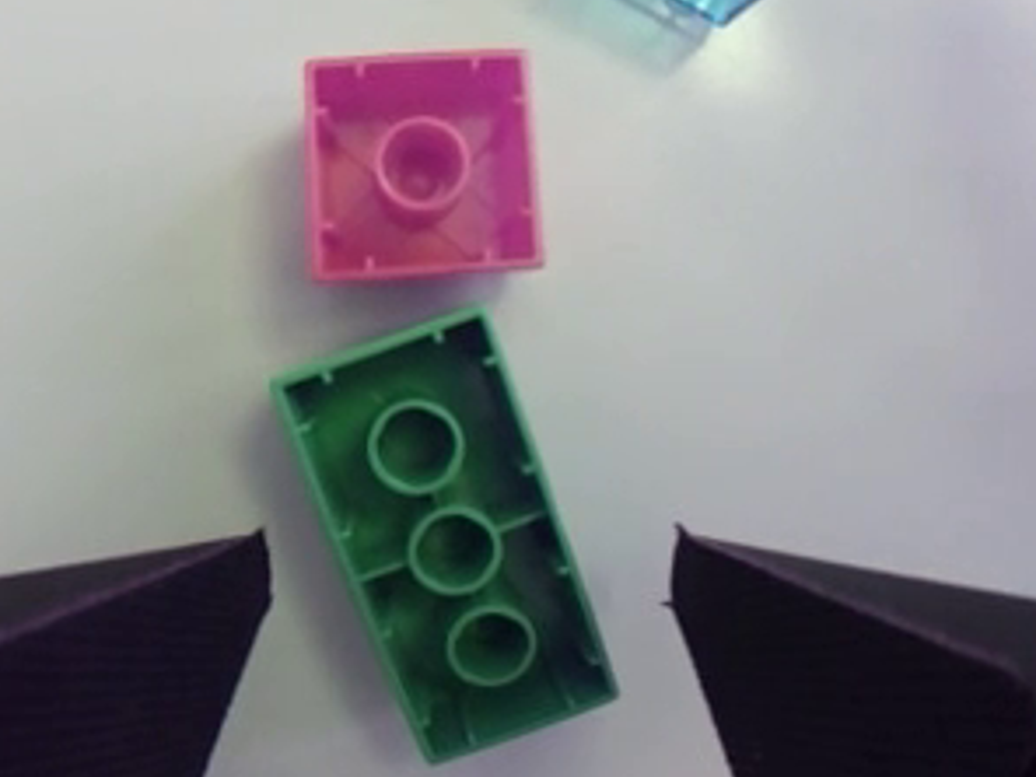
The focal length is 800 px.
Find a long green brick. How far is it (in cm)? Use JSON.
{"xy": [404, 421], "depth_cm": 11.2}
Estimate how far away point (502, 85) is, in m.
0.107
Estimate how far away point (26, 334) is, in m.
0.123
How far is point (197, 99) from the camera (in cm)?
12.4
